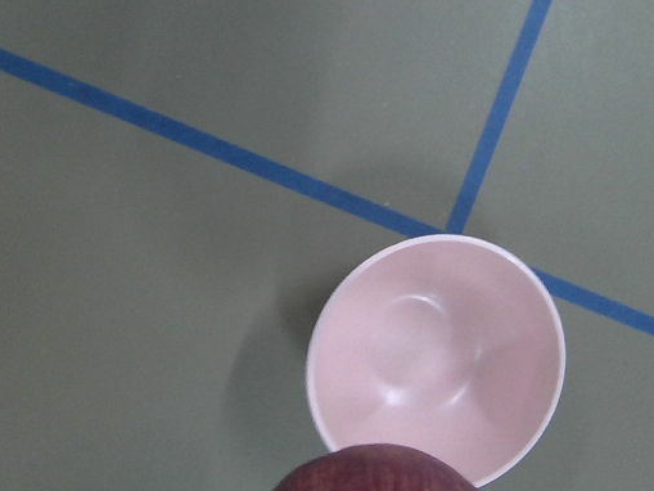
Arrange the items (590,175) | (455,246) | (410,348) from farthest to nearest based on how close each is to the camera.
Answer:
(590,175) → (410,348) → (455,246)

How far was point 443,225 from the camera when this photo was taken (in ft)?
1.082

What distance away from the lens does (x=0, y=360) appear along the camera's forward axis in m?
0.322

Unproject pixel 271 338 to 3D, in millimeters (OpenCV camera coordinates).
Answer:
(-28, 48, 327)

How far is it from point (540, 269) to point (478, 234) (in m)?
0.040

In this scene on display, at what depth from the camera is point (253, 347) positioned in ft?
1.074

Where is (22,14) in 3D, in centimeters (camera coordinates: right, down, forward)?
(-14.4, -11.0, 31.3)

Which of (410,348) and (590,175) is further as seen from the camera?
(590,175)

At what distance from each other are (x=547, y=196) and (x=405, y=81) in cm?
9.8

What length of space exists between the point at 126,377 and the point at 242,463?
7.4 cm

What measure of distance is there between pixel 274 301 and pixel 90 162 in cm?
11.3

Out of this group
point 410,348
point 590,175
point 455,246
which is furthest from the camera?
point 590,175

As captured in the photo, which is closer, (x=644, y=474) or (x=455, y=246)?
(x=455, y=246)

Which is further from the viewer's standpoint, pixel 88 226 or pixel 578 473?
pixel 578 473

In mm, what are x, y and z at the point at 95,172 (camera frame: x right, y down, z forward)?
(-113, -36, 320)

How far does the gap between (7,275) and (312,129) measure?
0.166 m

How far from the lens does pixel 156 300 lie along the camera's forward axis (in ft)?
1.062

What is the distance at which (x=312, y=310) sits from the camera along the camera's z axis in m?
0.327

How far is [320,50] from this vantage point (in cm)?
32.0

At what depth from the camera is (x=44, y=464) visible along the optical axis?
0.326 metres

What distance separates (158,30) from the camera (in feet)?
1.037

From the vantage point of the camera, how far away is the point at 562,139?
0.329 m

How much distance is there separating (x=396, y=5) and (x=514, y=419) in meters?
0.213
